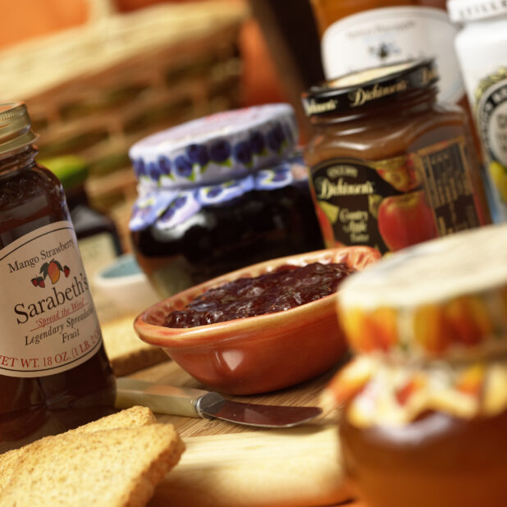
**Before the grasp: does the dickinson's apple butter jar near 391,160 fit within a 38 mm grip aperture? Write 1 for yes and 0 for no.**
0

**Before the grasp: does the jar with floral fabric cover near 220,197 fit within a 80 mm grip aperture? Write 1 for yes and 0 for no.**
0

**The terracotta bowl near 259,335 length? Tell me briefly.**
Estimated 113 mm.

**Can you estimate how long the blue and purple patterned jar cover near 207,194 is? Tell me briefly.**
Probably 98 mm.

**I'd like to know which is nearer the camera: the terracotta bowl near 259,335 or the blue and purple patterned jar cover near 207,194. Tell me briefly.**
Looks like the terracotta bowl.

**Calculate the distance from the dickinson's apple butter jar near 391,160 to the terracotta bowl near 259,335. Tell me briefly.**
~108 mm

